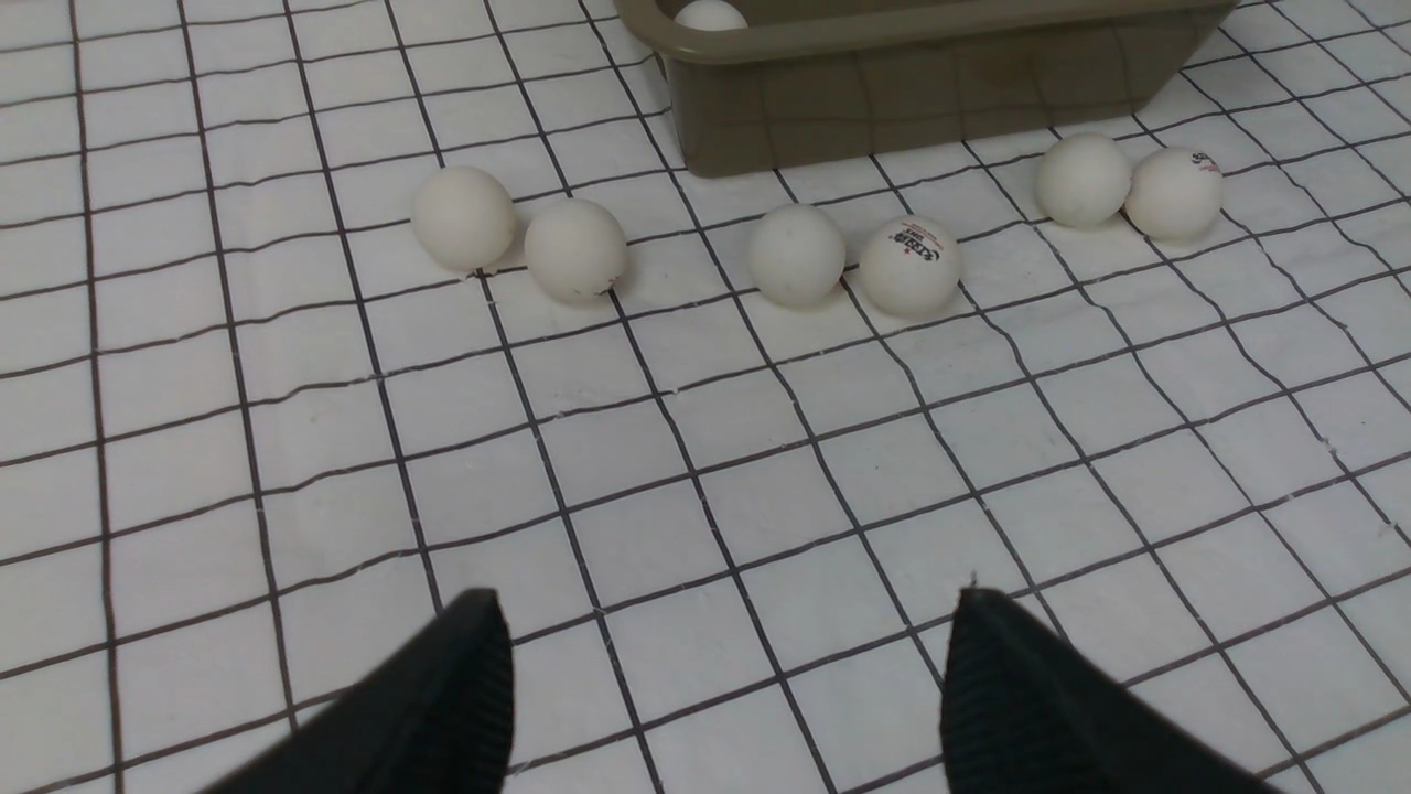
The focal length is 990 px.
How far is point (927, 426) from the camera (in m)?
0.39
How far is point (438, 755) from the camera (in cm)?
9.0
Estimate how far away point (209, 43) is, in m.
0.48
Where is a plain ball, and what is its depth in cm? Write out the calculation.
Position in the image: (463, 205)
Edge pixels: (425, 180), (501, 256)
Size in the image = √((501 − 425)² + (256 − 180)²) = 107 px
Actual size ≈ 4.1 cm
Distance from the camera = focal length × actual size ÷ size in the image = 990 × 4.1 ÷ 107 = 37.9 cm
